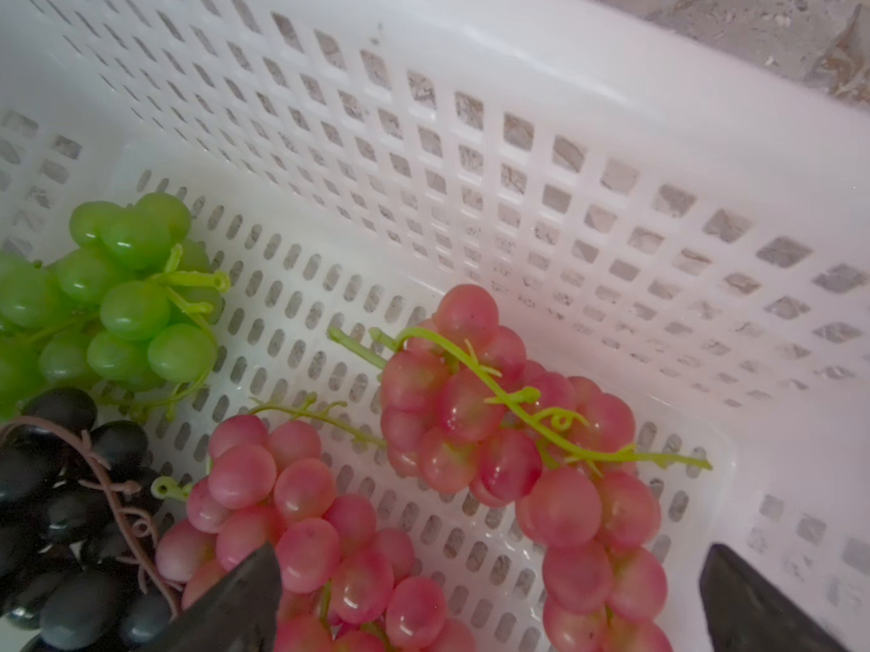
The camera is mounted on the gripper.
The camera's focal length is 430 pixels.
finger-to-white basket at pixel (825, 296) gap (m): 0.086
